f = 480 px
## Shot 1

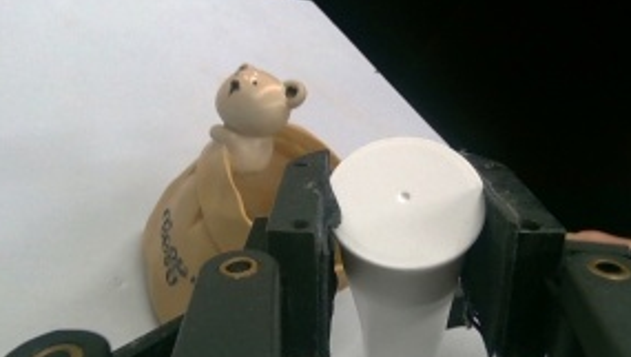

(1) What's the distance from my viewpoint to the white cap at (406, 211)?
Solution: I'd estimate 9.5 cm.
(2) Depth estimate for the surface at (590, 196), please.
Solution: Depth: 97.1 cm.
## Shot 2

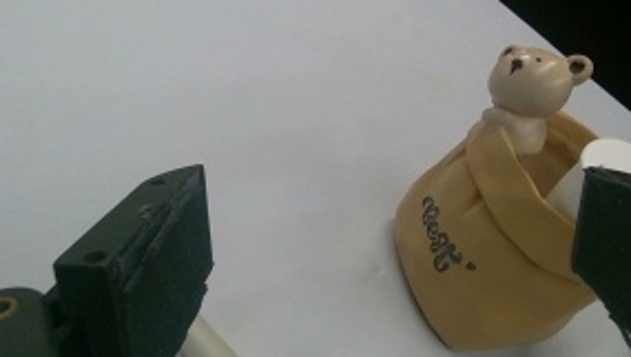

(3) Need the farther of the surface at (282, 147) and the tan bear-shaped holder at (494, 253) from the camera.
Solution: The more distant is the surface at (282, 147).
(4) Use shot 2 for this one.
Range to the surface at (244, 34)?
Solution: Roughly 30.0 cm from the viewpoint.
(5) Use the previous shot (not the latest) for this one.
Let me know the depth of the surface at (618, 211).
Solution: The depth is 95.0 cm.
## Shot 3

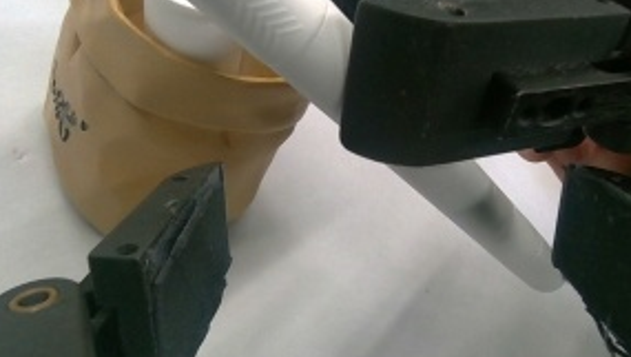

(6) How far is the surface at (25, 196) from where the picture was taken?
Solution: The depth is 15.8 cm.
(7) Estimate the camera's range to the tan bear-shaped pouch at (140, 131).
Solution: Looks like 12.7 cm.
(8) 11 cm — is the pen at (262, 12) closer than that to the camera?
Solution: Yes
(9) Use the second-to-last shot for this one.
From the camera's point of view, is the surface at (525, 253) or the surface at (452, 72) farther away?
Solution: Looks like the surface at (452, 72).
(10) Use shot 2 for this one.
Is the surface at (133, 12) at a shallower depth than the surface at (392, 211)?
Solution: No
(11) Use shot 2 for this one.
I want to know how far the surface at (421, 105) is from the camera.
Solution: 31.9 cm from the camera.
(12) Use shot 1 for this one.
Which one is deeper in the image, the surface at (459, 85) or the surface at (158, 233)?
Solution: The more distant is the surface at (459, 85).
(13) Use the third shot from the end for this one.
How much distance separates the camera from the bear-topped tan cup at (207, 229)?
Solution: Its depth is about 17.0 cm.
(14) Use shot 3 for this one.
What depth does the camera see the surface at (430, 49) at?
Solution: That's 5.3 cm.
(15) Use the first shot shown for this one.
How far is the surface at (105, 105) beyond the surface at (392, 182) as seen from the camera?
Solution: 17.4 cm, approximately.
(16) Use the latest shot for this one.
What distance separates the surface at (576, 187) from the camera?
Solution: I'd say 8.3 cm.
